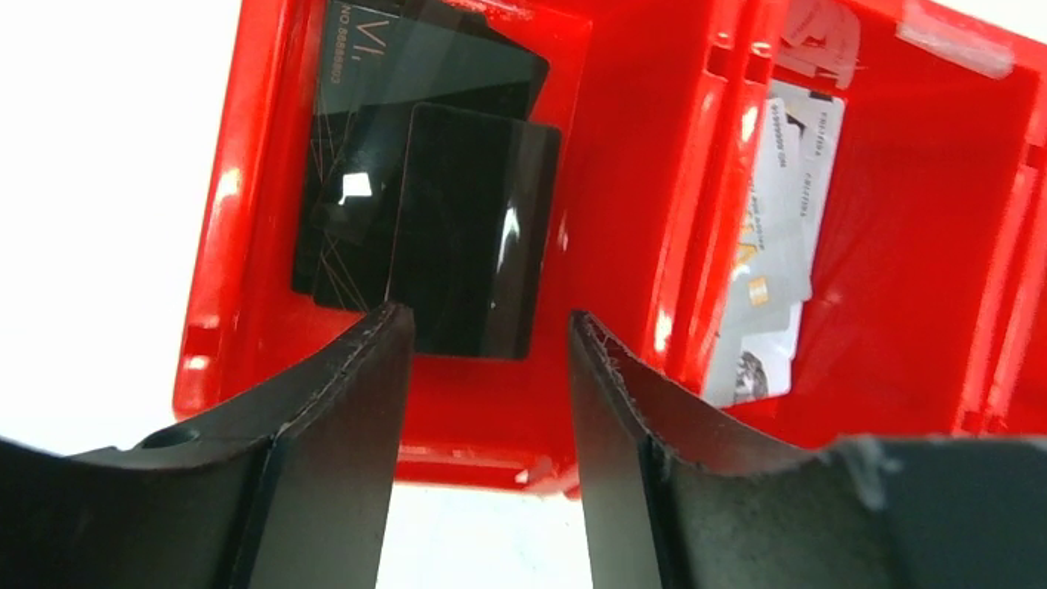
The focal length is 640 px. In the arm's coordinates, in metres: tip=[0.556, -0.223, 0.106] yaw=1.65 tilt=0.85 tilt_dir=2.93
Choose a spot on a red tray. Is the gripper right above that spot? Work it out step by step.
Red tray: pixel (626, 181)
Going straight down, the gripper lands at: (431, 281)
Error right in the image ≈ 0.052 m
Error up in the image ≈ 0.033 m
Image right, in the arm's axes = (cos(yaw), sin(yaw)) = (cos(1.65), sin(1.65)) = (-0.079, 0.997)
Image up, in the arm's axes = (-sin(yaw), cos(yaw)) = (-0.997, -0.079)
Move = error right * image right + error up * image up = 0.052 * (-0.079, 0.997) + 0.033 * (-0.997, -0.079) = (-0.037, 0.049) m
Target = tip + move = (0.556, -0.223) + (-0.037, 0.049) = (0.519, -0.174) m
Distance to move = sqrt((-0.037)^2 + 0.049^2) = 0.061 m
Lined up (within 0.02 m)? 0.061 >= 0.02, so no
